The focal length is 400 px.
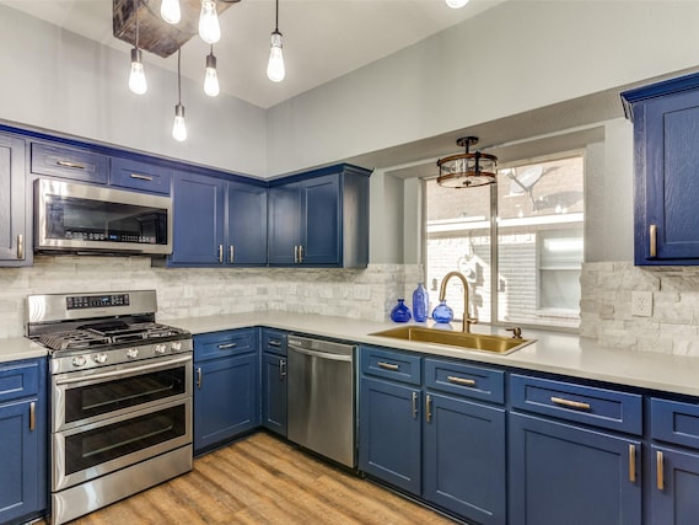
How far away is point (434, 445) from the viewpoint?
219 centimetres

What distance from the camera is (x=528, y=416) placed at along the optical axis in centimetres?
187

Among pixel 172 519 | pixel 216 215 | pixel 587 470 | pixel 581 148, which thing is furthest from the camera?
pixel 216 215

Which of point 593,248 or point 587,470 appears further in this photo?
point 593,248

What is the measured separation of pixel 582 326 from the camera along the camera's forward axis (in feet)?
8.07

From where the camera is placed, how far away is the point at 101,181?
8.43 feet

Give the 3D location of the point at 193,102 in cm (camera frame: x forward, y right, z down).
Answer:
(311, -124, -127)

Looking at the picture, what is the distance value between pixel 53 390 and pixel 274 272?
7.18 ft

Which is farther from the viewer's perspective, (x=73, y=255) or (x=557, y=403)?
(x=73, y=255)

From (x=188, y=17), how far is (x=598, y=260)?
2.62m

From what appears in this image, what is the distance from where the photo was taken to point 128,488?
229cm

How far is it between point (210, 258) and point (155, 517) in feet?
5.78

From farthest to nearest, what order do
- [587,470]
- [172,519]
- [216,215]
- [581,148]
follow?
1. [216,215]
2. [581,148]
3. [172,519]
4. [587,470]

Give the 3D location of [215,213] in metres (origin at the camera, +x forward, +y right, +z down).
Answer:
(3.22, -1.10, -0.41)

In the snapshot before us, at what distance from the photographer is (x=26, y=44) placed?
7.38 ft

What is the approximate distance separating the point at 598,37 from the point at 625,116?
0.41m

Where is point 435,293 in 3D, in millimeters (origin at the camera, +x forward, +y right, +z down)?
(3342, 718, 257)

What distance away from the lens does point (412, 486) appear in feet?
7.45

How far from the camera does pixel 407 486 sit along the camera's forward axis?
90.3 inches

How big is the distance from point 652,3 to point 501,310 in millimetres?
1941

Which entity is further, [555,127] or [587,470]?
[555,127]

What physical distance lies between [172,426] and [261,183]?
2.11 m

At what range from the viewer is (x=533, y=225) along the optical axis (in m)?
2.88
